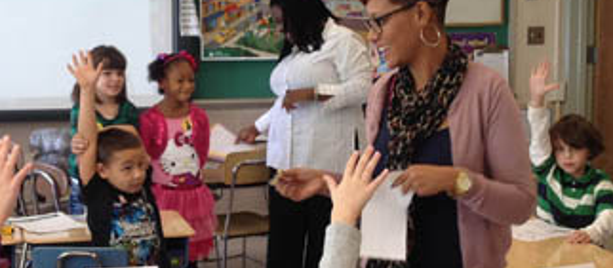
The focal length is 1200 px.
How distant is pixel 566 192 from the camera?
446 cm

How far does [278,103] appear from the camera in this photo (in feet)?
16.8

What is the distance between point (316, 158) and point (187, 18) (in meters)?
2.26

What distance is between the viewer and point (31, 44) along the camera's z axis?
22.4 feet

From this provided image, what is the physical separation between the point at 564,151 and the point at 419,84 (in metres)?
2.00

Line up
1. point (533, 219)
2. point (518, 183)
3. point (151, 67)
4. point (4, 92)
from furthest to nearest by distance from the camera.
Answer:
point (4, 92), point (151, 67), point (533, 219), point (518, 183)

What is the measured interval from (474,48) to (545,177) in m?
3.07

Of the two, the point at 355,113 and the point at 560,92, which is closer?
the point at 355,113

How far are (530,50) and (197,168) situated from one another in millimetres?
3051

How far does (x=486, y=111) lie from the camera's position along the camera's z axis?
8.16ft

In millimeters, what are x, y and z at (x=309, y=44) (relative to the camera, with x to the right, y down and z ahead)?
(11, -368, 4943)

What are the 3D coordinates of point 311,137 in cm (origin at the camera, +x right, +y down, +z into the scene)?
(2, 2, 498)

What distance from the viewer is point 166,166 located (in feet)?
17.1

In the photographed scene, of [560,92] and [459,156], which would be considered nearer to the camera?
[459,156]

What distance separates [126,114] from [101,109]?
4.1 inches

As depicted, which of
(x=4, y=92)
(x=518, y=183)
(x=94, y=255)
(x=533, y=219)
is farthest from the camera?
(x=4, y=92)

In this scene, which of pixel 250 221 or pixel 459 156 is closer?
pixel 459 156

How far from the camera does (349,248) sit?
2047 mm

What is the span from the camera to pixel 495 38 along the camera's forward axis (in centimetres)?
754

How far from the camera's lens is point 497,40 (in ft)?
24.8

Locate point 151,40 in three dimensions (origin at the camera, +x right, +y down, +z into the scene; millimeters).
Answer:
(-906, -545, 6976)

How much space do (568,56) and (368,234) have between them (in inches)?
209

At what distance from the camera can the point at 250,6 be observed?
7.11 meters
